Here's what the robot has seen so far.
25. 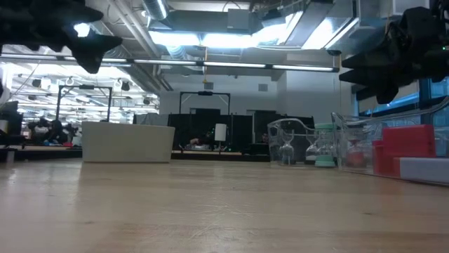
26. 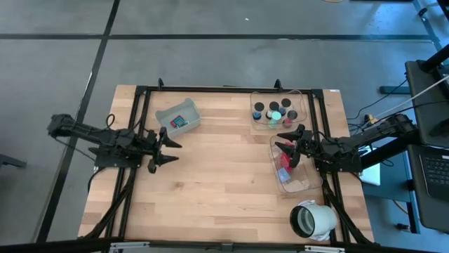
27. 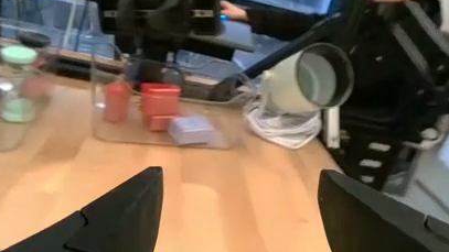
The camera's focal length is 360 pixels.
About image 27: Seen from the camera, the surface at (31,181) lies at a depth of 39.3 cm.
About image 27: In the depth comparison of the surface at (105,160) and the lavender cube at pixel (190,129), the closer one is the surface at (105,160).
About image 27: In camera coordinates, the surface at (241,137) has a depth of 64.5 cm.
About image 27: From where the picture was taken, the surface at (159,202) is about 10.0 cm away.
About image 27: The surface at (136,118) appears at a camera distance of 59.9 cm.
